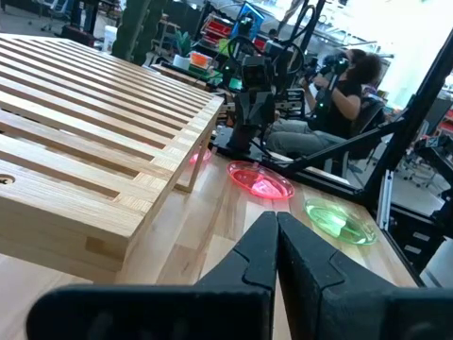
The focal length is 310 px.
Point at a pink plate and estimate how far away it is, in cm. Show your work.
Position in the image: (259, 179)
Edge pixels: (228, 165), (291, 197)
Size in pixels = √((291 − 228)² + (197 − 165)²) = 71 px
Real size ≈ 16.6 cm
Distance from the camera = focal length × real size ÷ size in pixels = 310 × 16.6 ÷ 71 = 72.5 cm
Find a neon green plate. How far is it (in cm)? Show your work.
Position in the image: (338, 221)
Edge pixels: (305, 205), (376, 240)
Size in pixels = √((376 − 305)² + (240 − 205)²) = 79 px
Real size ≈ 16.8 cm
Distance from the camera = focal length × real size ÷ size in pixels = 310 × 16.8 ÷ 79 = 65.9 cm
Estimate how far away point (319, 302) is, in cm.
6.0
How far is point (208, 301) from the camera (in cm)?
3.4
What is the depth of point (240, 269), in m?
0.064
